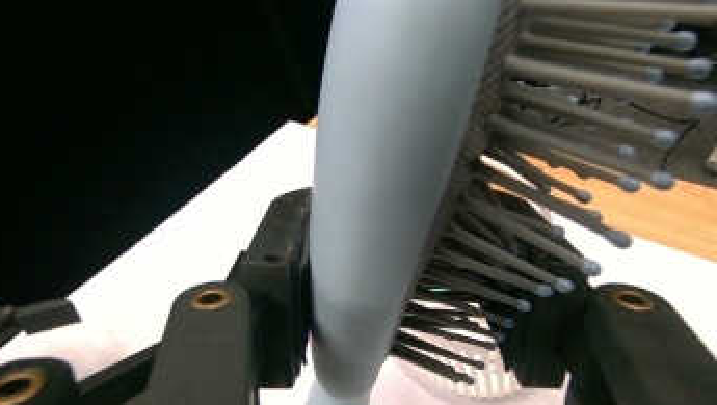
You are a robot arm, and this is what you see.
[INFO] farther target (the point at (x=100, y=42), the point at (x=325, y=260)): point at (x=100, y=42)
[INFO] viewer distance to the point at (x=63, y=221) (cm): 106.5
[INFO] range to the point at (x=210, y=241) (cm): 49.2
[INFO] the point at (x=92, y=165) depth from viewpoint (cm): 107.7
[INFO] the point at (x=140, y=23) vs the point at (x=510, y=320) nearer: point at (x=510, y=320)
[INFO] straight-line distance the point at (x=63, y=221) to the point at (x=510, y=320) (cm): 122.2
